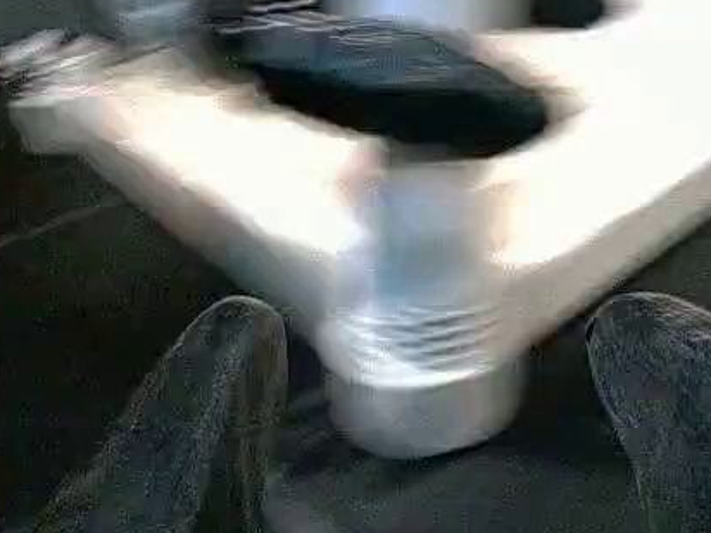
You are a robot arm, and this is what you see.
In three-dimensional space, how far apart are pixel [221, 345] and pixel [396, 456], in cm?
17.6 centimeters
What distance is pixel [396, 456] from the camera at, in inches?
9.8 inches
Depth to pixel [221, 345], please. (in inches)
3.4 inches
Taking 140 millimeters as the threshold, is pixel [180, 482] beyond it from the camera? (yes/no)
No
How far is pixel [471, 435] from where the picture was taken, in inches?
9.8 inches
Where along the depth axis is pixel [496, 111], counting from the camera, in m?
0.159 meters
